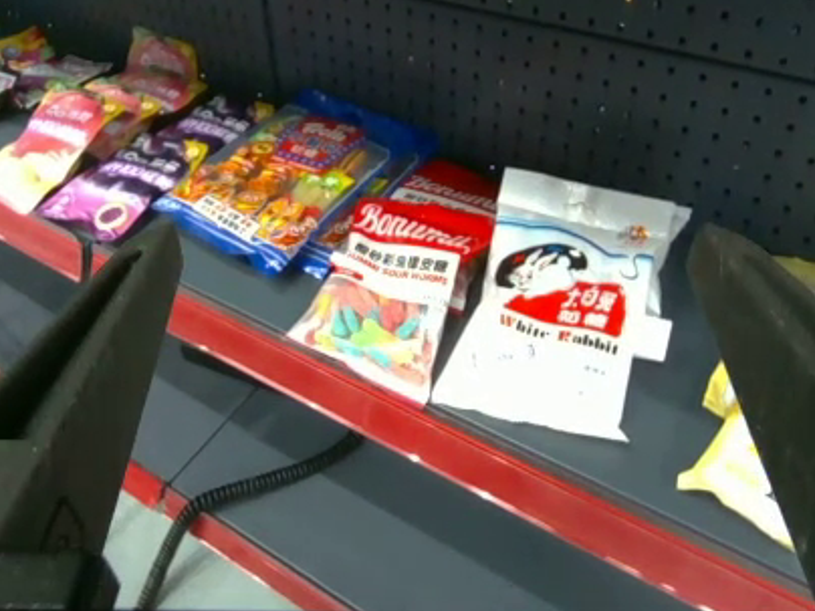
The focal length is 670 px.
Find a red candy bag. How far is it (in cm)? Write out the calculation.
Pixel: (372, 321)
Endpoints: (333, 262), (446, 306)
Size in pixels = √((446 − 333)² + (306 − 262)²) = 121 px
Actual size ≈ 10.0 cm
Depth = focal length × actual size ÷ size in pixels = 670 × 10.0 ÷ 121 = 55.4 cm
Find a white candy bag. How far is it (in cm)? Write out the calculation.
Pixel: (551, 341)
Endpoints: (484, 285), (652, 326)
Size in pixels = √((652 − 484)² + (326 − 285)²) = 173 px
Actual size ≈ 12.5 cm
Depth = focal length × actual size ÷ size in pixels = 670 × 12.5 ÷ 173 = 48.4 cm
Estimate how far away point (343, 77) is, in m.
0.710
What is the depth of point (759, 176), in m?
0.546
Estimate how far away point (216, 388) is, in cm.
96.4
